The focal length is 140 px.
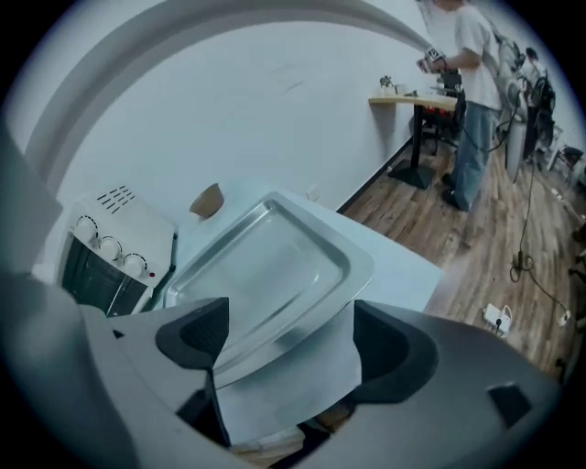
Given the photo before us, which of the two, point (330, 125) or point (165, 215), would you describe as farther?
point (330, 125)

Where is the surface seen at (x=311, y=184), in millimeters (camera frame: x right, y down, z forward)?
(111, -286, 806)

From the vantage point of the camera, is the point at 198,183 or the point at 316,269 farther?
the point at 198,183

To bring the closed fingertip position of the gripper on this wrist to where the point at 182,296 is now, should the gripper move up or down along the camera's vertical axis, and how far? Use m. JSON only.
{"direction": "down", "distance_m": 0.068}

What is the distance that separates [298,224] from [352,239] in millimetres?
78

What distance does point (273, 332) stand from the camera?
0.423 ft

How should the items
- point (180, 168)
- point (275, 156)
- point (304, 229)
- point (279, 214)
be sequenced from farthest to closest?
point (275, 156) > point (180, 168) > point (279, 214) > point (304, 229)

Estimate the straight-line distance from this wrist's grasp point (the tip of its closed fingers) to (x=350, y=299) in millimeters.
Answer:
58

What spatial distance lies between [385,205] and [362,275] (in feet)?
3.68

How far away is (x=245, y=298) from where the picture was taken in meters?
0.16

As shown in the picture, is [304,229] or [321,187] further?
[321,187]

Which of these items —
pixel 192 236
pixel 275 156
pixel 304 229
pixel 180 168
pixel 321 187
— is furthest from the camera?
pixel 321 187

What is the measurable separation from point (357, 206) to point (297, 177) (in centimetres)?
62.9

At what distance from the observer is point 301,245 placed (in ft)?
0.60

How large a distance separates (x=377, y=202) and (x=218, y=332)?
124.3 cm

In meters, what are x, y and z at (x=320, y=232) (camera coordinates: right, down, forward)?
(0.033, 0.000, 0.165)

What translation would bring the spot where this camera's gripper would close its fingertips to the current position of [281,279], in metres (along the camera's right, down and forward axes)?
(-0.007, 0.006, 0.057)

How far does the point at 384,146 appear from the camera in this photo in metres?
1.00

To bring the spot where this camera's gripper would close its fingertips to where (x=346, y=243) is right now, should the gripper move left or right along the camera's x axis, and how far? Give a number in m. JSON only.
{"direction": "right", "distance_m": 0.065}

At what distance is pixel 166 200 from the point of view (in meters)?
0.43

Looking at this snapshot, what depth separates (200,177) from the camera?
48.0cm

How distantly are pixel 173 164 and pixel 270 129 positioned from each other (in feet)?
1.41

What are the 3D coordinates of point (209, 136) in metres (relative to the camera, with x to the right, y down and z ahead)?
(-0.325, -0.371, 0.422)

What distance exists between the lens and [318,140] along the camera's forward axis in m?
0.68

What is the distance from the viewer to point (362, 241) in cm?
15.2

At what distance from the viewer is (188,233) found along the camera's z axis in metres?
0.37

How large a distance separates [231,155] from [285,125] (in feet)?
0.94
